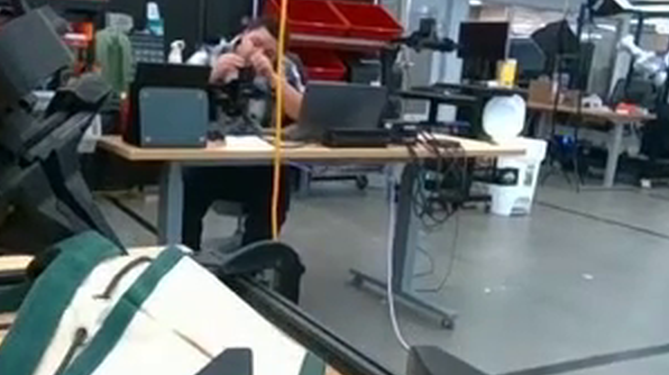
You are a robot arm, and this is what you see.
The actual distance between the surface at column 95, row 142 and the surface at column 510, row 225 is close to 3.54 m.
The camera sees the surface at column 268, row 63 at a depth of 2.78 m.
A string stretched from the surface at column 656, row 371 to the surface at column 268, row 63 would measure 1.90 m.
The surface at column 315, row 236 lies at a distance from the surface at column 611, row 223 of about 2.30 m.
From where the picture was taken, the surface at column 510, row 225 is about 5.17 m away.
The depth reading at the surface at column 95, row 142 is 2.24 m.
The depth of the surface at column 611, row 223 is 5.42 m.
